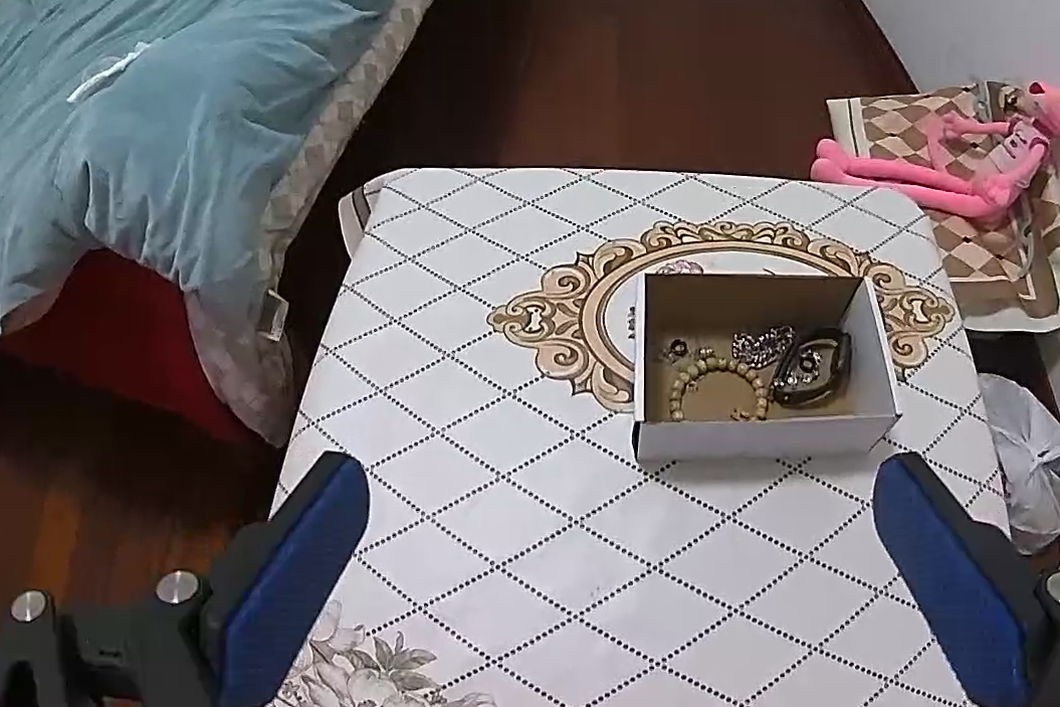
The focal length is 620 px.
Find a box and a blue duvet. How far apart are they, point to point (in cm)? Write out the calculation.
Box: pixel (698, 307), depth ≈ 48.1 cm
Blue duvet: pixel (129, 103), depth ≈ 45.5 cm
Difference across the image ≈ 58.7 cm
Depth difference = 48.1 - 45.5 = 2.6 cm
Distance = √(difference across the image² + depth difference²) = √(58.7² + 2.6²) = 58.8 cm
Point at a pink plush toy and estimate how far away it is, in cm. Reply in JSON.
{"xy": [1050, 112], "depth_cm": 76.0}
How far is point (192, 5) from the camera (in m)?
0.70
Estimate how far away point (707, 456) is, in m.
0.43
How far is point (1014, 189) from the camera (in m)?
0.79
